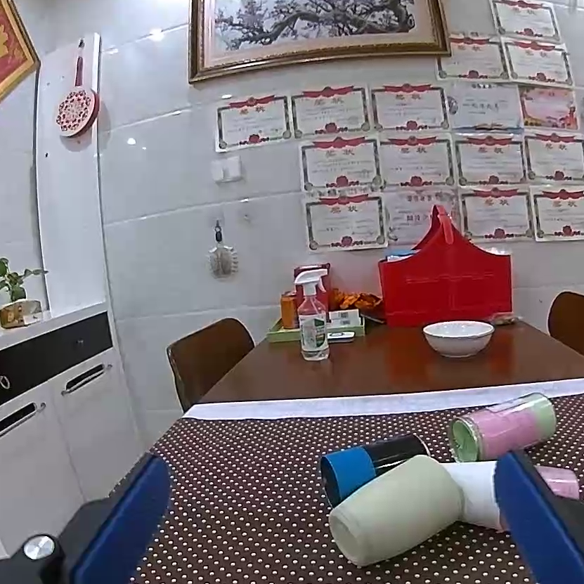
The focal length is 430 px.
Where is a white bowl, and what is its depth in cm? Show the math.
Location: (452, 339)
Endpoints: (426, 339), (490, 339)
Apparent span = 490 - 426 = 64 px
Real span ~ 15.0 cm
Distance from the camera = focal length * real span / apparent span = 430 * 15.0 / 64 = 100.8 cm
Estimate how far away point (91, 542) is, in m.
0.071
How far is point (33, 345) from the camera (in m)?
1.145
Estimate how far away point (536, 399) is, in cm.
51.1
